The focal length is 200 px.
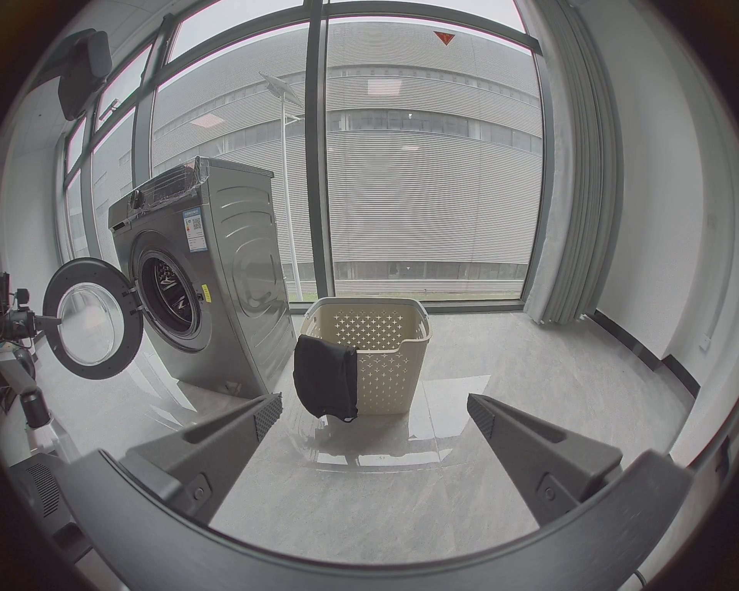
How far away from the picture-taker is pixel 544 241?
3.503ft

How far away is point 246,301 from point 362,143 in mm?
964

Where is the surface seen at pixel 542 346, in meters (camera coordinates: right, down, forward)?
(0.992, 0.304, 0.915)

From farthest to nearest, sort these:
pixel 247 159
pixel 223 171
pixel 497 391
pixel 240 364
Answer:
1. pixel 247 159
2. pixel 497 391
3. pixel 240 364
4. pixel 223 171

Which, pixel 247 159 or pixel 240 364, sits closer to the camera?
pixel 240 364

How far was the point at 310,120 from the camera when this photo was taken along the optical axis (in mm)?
771

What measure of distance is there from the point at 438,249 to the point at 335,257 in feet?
2.08

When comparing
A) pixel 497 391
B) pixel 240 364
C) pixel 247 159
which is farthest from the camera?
pixel 247 159

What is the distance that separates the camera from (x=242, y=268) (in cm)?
55.3

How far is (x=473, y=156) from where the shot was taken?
931 millimetres

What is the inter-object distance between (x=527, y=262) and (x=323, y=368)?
5.033 feet

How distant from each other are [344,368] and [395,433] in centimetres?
32.3

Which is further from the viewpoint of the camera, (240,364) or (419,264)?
(419,264)

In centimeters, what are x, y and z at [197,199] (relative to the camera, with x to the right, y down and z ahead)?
(-41.7, -22.8, 35.7)

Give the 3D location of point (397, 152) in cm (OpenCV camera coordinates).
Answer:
(14.2, -76.8, 93.7)

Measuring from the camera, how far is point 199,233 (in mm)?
392

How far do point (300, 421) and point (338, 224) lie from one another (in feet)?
3.27

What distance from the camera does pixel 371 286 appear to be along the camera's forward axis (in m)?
1.30

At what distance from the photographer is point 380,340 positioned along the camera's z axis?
0.78 meters

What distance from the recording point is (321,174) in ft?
3.04

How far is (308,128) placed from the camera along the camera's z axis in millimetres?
787

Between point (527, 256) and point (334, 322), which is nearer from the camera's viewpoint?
point (334, 322)

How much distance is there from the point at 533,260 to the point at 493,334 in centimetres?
66.7
